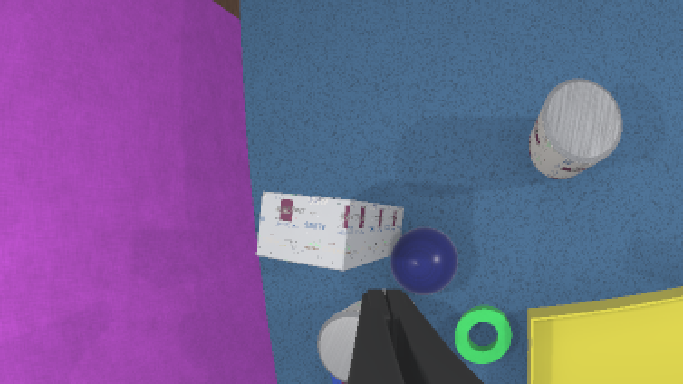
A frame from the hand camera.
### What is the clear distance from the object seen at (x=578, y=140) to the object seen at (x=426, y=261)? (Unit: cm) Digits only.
11.4

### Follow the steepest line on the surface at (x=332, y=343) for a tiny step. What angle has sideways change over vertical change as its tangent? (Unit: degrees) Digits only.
90

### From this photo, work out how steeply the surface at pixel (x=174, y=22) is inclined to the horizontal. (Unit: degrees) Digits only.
90

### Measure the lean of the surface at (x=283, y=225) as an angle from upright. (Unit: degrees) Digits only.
90

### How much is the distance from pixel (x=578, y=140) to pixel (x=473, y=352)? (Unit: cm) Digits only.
23.2

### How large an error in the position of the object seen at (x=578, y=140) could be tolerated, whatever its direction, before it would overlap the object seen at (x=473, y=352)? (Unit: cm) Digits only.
14.5

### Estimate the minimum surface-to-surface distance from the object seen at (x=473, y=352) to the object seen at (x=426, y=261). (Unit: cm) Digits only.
3.8

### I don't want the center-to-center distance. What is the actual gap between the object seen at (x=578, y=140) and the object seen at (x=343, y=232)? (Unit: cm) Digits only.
14.5

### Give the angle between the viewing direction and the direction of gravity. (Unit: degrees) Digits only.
22

